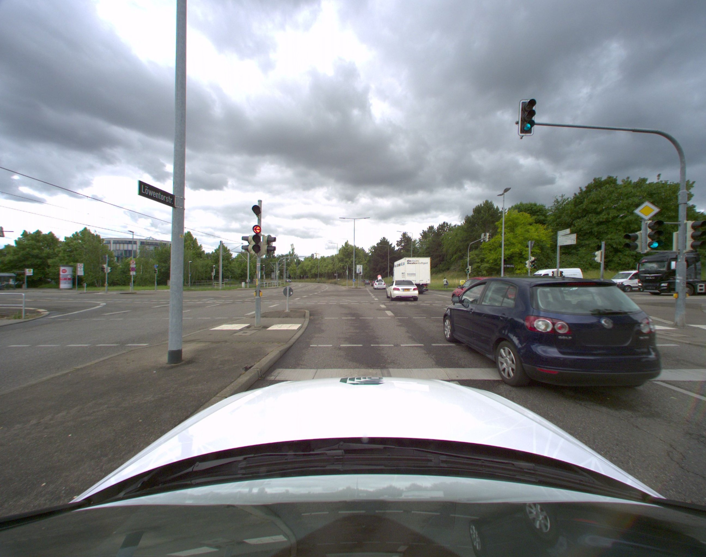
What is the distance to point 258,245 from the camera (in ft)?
26.0

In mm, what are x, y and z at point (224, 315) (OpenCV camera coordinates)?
(-5746, 1617, 11364)

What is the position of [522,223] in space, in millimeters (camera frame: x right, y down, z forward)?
(29238, -9370, 46919)

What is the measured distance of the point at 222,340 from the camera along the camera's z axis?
6.39 metres

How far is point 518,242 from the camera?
45044 millimetres

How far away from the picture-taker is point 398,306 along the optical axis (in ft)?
46.4

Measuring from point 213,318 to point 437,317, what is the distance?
868 cm

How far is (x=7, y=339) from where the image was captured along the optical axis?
6979 millimetres

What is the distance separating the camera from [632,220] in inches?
1558

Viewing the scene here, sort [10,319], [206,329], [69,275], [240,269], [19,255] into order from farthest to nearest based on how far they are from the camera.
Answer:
[240,269] > [19,255] > [69,275] > [10,319] > [206,329]

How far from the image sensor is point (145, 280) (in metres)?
45.7

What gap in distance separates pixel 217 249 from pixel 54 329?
67927 mm

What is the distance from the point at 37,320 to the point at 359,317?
12.8 m

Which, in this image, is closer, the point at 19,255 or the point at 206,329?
the point at 206,329

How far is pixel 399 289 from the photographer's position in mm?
17220

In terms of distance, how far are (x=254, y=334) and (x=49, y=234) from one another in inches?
3142

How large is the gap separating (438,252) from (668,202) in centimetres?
3863

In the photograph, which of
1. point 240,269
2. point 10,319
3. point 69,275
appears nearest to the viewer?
point 10,319

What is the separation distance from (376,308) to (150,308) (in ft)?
41.8

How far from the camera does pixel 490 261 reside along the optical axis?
46.9 meters

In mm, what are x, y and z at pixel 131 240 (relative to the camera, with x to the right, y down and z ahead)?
(-59590, -9574, 69459)

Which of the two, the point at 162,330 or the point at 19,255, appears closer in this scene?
the point at 162,330

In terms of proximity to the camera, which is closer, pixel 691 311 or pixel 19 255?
pixel 691 311
